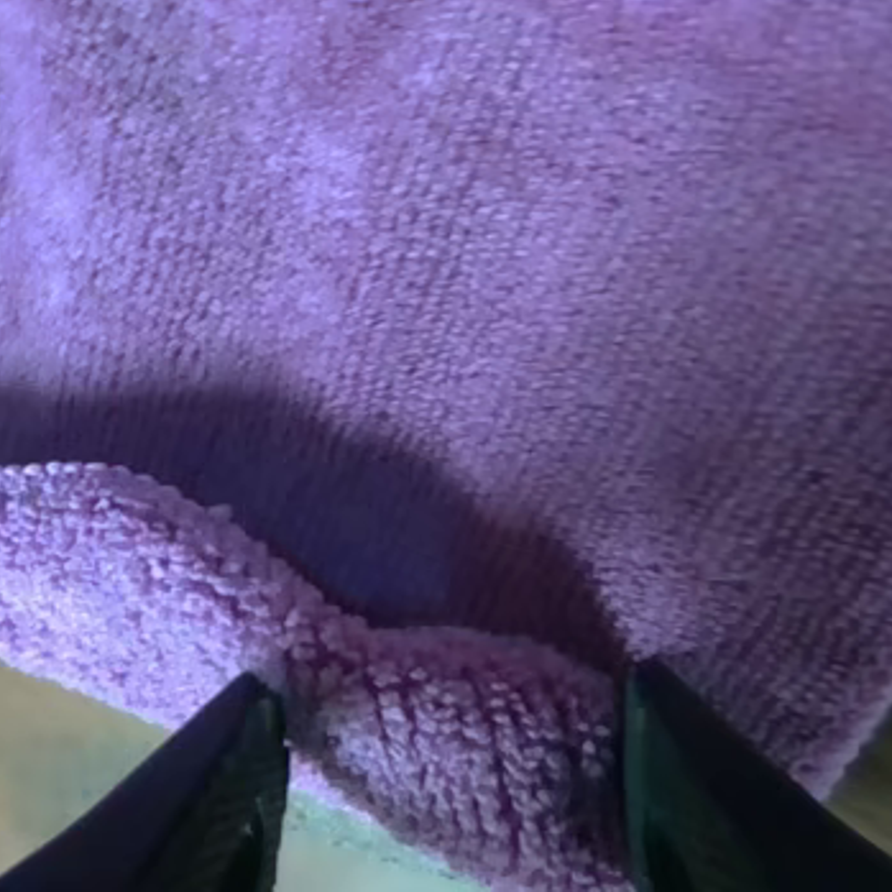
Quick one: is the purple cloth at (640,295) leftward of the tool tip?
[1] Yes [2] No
[2]
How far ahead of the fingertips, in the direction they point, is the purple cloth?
1.3 cm
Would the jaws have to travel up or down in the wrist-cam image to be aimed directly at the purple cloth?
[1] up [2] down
[1]
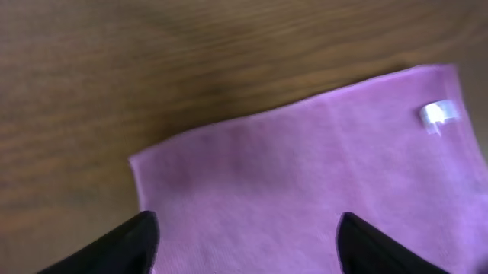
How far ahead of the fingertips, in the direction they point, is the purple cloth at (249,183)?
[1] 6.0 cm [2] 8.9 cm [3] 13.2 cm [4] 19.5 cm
[2]
